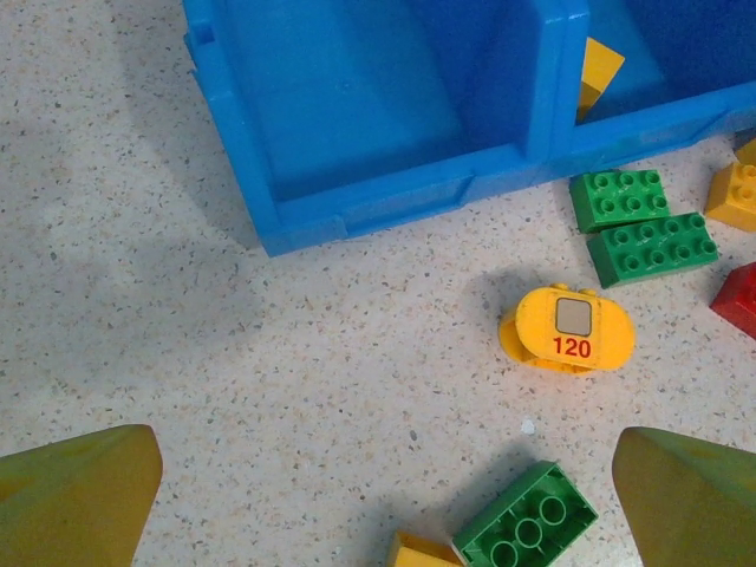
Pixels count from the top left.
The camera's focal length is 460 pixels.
<question>After rotating the photo 90 degrees counterclockwise, is the green brick near (652, 248) lower or higher than the green lego near (523, 530)?</question>
<answer>higher</answer>
<question>If the green brick near (652, 248) should be pushed away from the green lego near (523, 530), do the fingers go on its left or right side in the camera image?</question>
<answer>left</answer>
<question>If the image is read out row by row starting from the top, is the green brick near (652, 248) reached before the green lego near (523, 530)?</question>
<answer>yes</answer>
